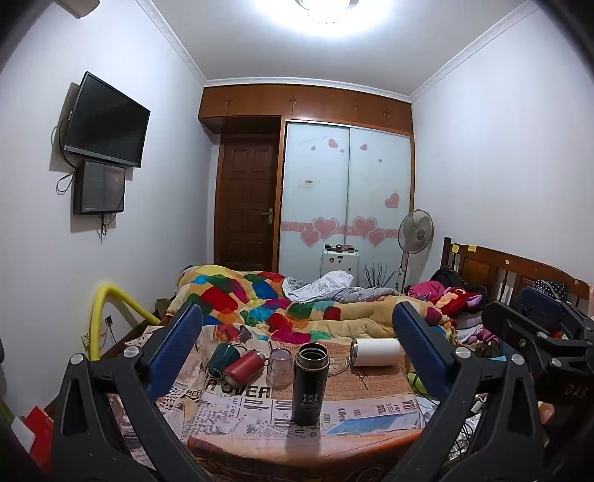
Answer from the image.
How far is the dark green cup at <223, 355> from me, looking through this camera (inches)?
Roughly 20.7 inches.
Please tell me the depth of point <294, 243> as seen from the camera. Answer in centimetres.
Close to 252.5 centimetres.
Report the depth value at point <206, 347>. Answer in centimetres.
I'd say 76.3 centimetres.
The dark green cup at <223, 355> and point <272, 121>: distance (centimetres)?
They're about 259.2 centimetres apart.
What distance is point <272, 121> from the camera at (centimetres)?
Maybe 246.6 centimetres.
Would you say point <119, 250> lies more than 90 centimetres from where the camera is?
Yes
